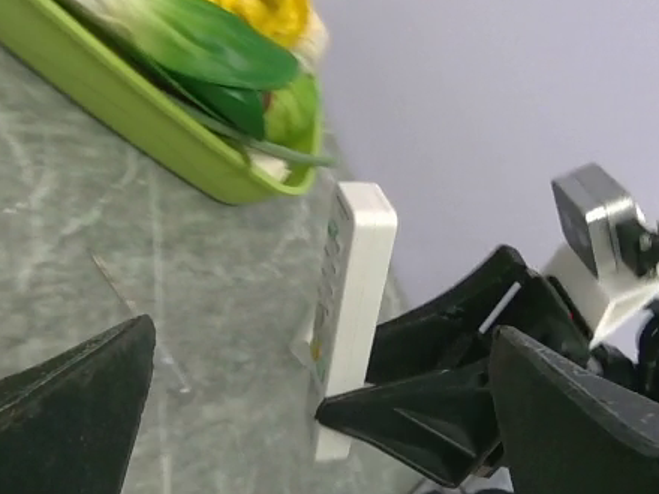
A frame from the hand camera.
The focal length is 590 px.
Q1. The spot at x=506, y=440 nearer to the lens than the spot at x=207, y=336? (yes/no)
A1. yes

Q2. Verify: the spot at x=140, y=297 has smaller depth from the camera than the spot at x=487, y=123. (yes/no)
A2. yes

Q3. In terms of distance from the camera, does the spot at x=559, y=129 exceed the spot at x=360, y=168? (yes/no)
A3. no

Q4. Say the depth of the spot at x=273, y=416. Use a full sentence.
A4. The picture puts the spot at x=273, y=416 at a depth of 53.7 cm.

